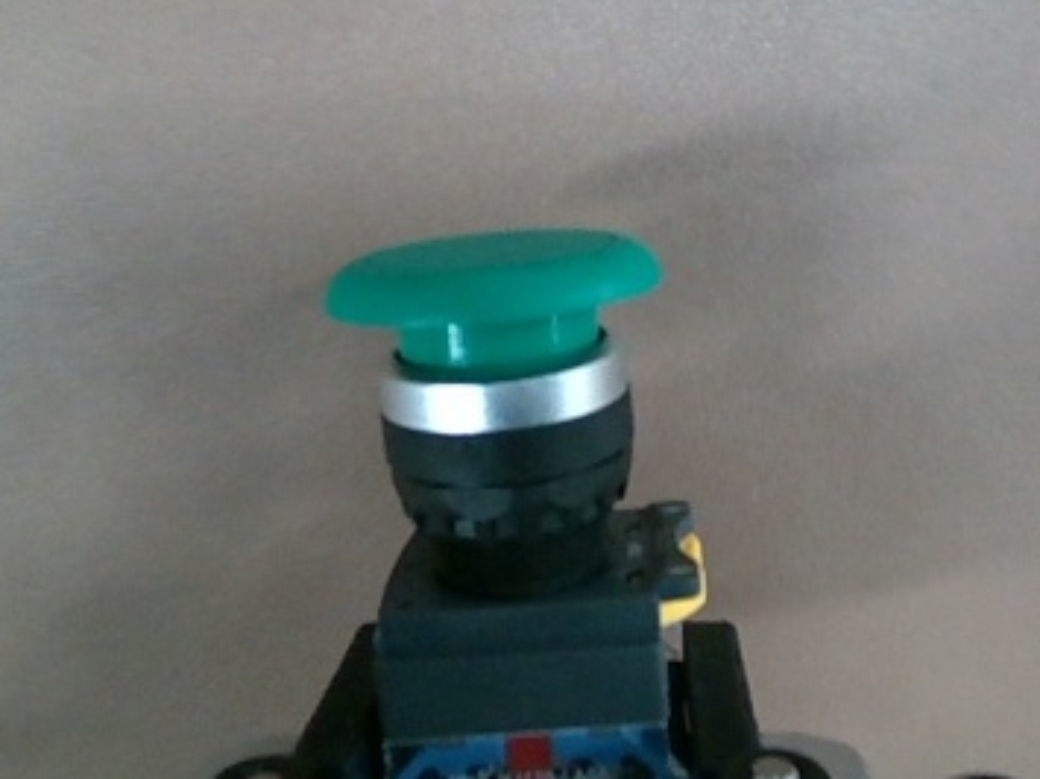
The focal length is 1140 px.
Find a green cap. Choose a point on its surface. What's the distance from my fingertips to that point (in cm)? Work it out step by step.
Where the fingertips would meet: at (544, 681), depth ≈ 16.4 cm
Green cap: at (505, 306), depth ≈ 12.1 cm
Ahead = object depth - fingertip depth = 12.1 - 16.4 = -4.3 cm
Right of the fingertips ≈ -0.1 cm
Down from the fingertips ≈ -5.6 cm
Straight-line distance = sqrt(ahead^2 + right^2 + down^2) = sqrt((-4.3)^2 + (-0.1)^2 + (-5.6)^2) = 7.1 cm
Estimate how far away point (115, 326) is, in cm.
18.0
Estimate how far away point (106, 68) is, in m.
0.17
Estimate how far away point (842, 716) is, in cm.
19.7
